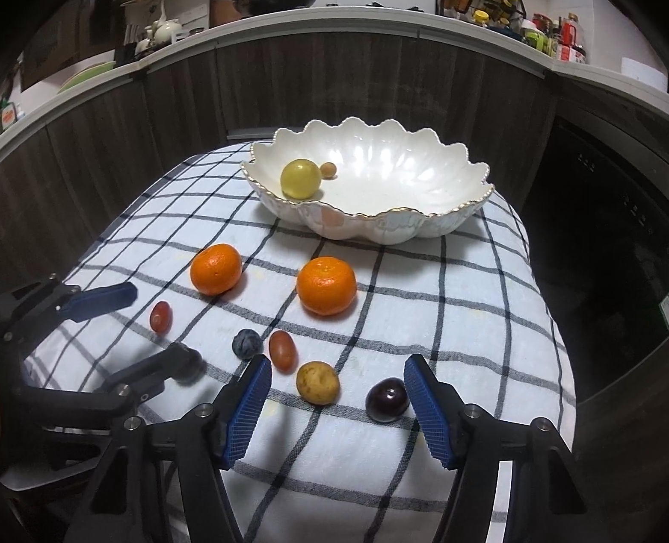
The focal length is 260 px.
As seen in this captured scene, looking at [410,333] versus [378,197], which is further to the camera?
[378,197]

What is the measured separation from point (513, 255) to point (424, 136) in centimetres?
22.0

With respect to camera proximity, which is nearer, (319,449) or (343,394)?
(319,449)

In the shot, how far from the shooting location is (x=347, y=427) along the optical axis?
0.138 meters

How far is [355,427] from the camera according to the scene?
138 millimetres

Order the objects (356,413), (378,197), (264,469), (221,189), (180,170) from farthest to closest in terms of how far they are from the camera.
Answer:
1. (180,170)
2. (221,189)
3. (378,197)
4. (356,413)
5. (264,469)

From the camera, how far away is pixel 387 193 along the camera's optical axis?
1.067 feet

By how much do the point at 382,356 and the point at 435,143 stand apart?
318mm

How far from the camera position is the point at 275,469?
0.118 m

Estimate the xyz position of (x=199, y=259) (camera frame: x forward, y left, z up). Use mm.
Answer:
(197, 111, 11)

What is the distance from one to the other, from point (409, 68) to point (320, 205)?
0.618 meters

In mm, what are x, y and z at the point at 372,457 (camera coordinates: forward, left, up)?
(124, -22, -107)

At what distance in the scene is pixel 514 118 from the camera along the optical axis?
50.8cm

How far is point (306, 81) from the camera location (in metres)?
0.599

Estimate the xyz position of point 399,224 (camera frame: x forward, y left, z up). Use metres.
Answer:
(0.192, -0.049, 0.036)

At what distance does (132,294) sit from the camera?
0.461ft

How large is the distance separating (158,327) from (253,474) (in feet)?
0.443

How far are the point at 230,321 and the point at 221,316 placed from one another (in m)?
0.010

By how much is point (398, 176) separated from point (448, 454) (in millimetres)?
362

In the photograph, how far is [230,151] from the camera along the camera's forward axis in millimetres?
454

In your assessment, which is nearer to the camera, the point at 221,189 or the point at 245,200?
the point at 245,200

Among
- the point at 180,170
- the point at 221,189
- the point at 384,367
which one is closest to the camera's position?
the point at 384,367

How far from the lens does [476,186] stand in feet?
0.839
